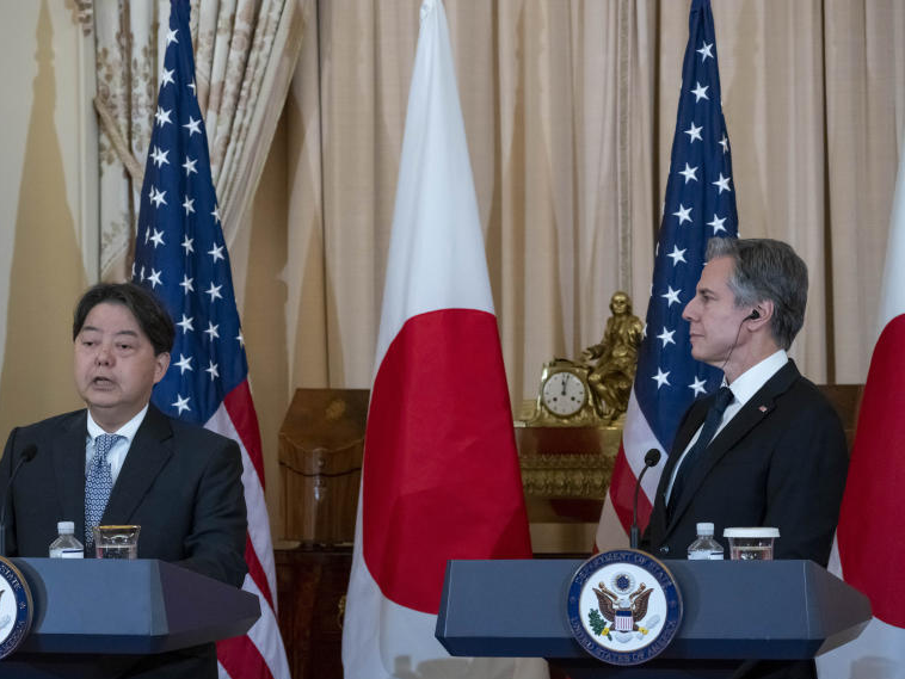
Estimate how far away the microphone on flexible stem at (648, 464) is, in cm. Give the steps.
Opposite edges: (655, 448), (631, 545)
Physical size ≈ 16.7 cm
Size in the image = √((655 − 631)² + (545 − 448)²) = 100 px
Focal length ≈ 2800 px
Distance from the camera = focal length × physical size ÷ size in the image = 2800 × 16.7 ÷ 100 = 467.6 cm
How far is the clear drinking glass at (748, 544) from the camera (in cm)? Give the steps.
Opposite edges: (723, 535), (779, 535)
Physical size ≈ 9.0 cm
Size in the image = 779 − 723 = 56 px
Distance from the camera = focal length × physical size ÷ size in the image = 2800 × 9.0 ÷ 56 = 450.0 cm
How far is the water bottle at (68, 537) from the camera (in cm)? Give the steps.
Opposite edges: (66, 521), (66, 558)
Physical size ≈ 6.3 cm
Size in the image = 558 − 521 = 37 px
Distance from the camera = focal length × physical size ÷ size in the image = 2800 × 6.3 ÷ 37 = 476.8 cm
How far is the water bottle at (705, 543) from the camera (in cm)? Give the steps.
Opposite edges: (705, 522), (705, 560)
Physical size ≈ 6.2 cm
Size in the image = 560 − 522 = 38 px
Distance from the camera = focal length × physical size ÷ size in the image = 2800 × 6.2 ÷ 38 = 456.8 cm
